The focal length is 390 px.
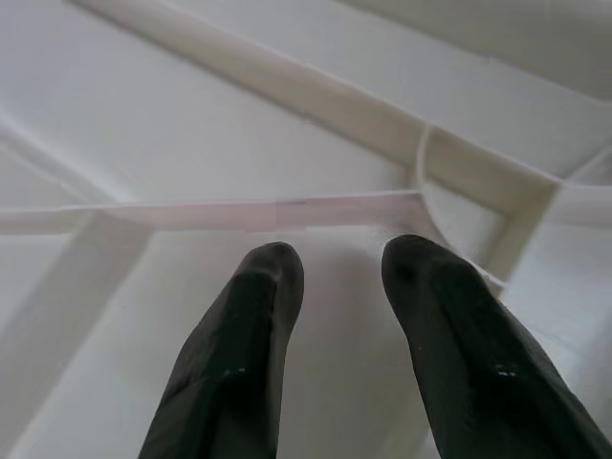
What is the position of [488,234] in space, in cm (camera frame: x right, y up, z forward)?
(5.4, -0.1, 11.7)

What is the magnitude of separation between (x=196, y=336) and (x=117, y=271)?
85 millimetres

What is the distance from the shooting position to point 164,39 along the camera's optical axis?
162mm

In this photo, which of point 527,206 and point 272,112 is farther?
point 272,112

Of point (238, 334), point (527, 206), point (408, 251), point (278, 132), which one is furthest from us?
point (278, 132)

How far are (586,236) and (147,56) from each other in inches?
6.88

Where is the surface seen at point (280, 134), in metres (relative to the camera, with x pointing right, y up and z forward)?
(-0.010, 0.034, 0.141)

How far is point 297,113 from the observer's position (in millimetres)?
142

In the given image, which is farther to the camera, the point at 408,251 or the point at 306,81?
the point at 306,81

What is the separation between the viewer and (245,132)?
144 millimetres

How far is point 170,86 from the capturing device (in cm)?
15.7

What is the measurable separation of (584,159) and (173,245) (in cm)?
13.7

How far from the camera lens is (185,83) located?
0.156 metres

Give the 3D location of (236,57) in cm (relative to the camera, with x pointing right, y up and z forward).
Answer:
(-2.8, 6.7, 15.1)

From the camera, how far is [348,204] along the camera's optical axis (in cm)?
12.8

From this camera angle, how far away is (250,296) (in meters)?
0.070

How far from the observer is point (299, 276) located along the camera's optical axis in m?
0.097

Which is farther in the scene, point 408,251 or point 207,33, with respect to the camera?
point 207,33

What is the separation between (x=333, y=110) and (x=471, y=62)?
5.1 centimetres

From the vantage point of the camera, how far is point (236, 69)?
0.496 feet

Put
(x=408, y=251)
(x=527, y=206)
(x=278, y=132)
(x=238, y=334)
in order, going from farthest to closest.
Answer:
(x=278, y=132), (x=527, y=206), (x=408, y=251), (x=238, y=334)

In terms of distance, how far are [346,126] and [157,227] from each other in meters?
0.077

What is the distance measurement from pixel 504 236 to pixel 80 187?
14.5cm
